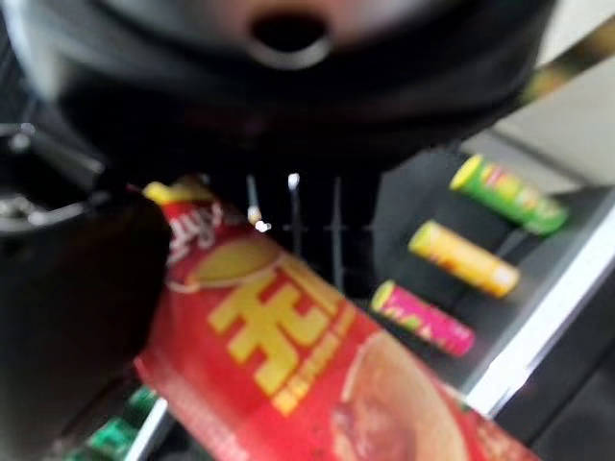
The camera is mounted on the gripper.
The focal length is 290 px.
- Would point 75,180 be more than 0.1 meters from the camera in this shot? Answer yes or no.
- no
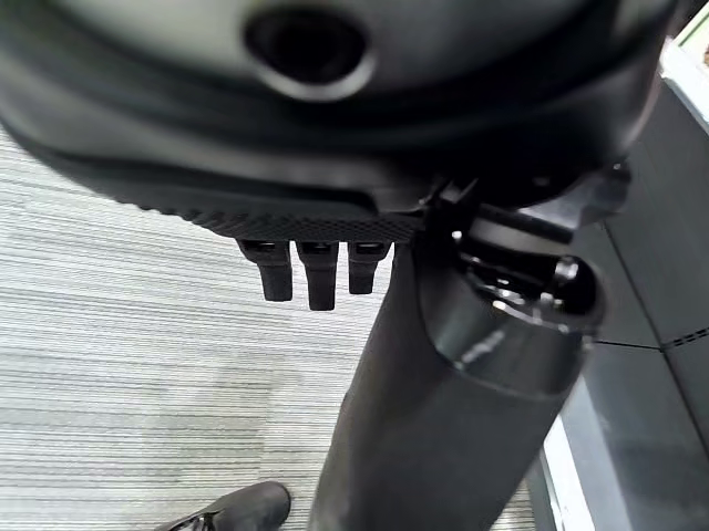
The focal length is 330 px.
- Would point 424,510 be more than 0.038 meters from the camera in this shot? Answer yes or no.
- yes
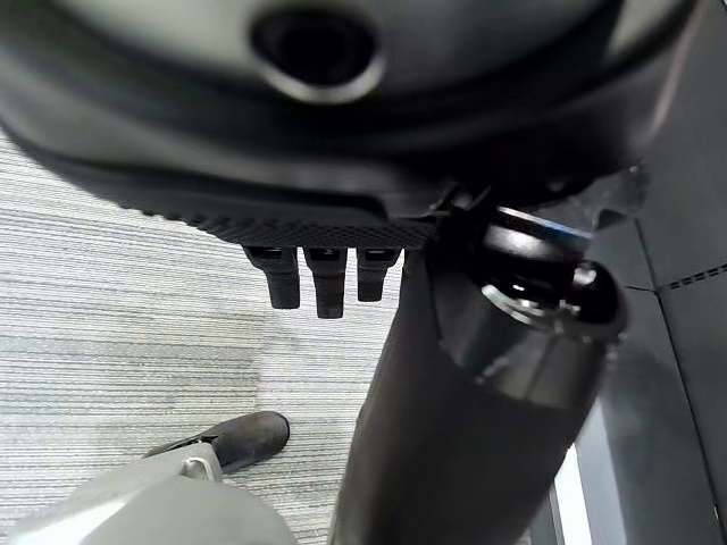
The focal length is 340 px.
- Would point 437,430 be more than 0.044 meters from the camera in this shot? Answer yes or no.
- yes
